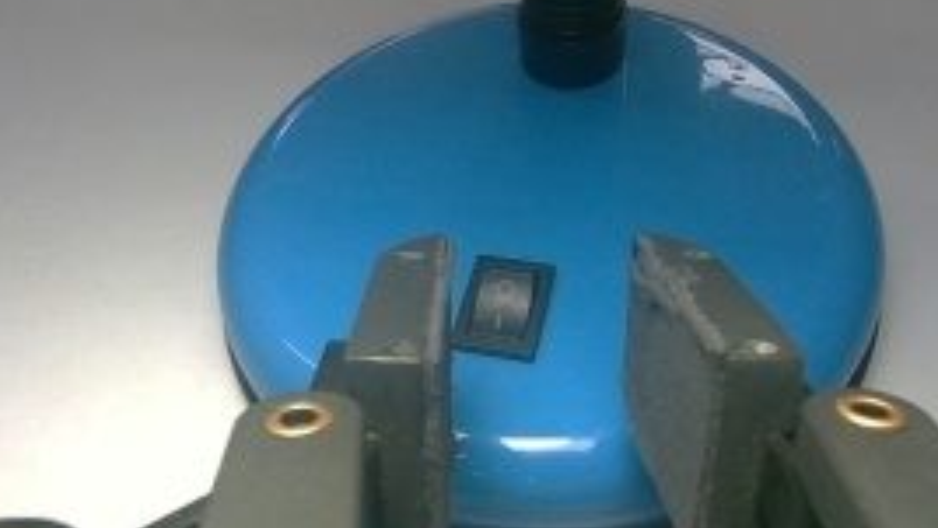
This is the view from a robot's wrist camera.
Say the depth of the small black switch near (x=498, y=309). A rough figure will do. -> About 14 centimetres.
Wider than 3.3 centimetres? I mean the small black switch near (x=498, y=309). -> No
